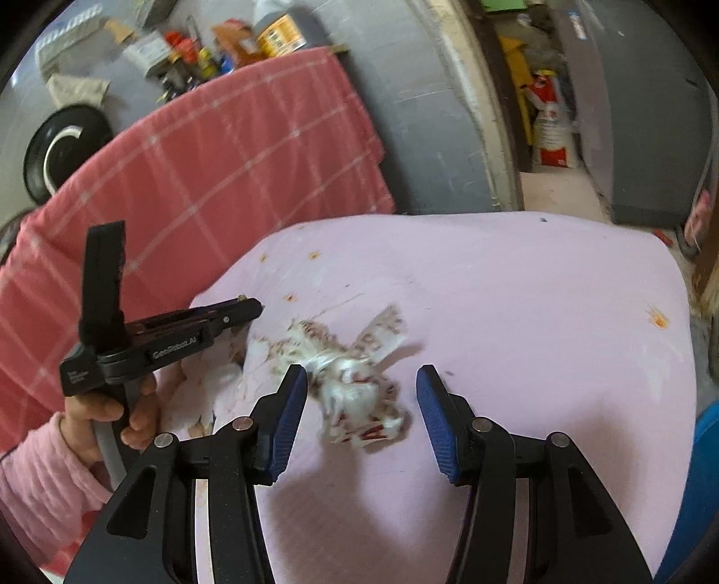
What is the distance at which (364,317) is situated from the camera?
0.176 m

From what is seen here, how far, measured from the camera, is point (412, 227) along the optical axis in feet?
0.730

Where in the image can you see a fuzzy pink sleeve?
(40,475)

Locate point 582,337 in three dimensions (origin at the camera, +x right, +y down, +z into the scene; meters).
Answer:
(0.105, 0.017, 0.096)

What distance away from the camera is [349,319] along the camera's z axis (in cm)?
18.1

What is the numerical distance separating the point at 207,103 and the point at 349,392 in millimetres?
376

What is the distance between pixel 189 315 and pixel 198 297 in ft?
0.399

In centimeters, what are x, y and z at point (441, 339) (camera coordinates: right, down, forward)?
(4.3, 2.0, 13.5)

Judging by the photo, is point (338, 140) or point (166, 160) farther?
point (338, 140)

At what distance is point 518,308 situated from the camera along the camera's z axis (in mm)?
125

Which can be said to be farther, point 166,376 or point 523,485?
point 166,376

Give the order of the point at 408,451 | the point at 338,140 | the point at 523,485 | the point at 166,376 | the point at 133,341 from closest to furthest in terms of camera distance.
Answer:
the point at 523,485
the point at 408,451
the point at 133,341
the point at 166,376
the point at 338,140

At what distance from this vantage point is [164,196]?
252mm

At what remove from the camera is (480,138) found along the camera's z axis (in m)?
0.456

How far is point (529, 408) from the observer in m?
0.090

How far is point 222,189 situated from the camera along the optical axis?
312mm

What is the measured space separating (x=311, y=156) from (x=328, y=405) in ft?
1.339

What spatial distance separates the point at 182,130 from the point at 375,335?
0.332 meters
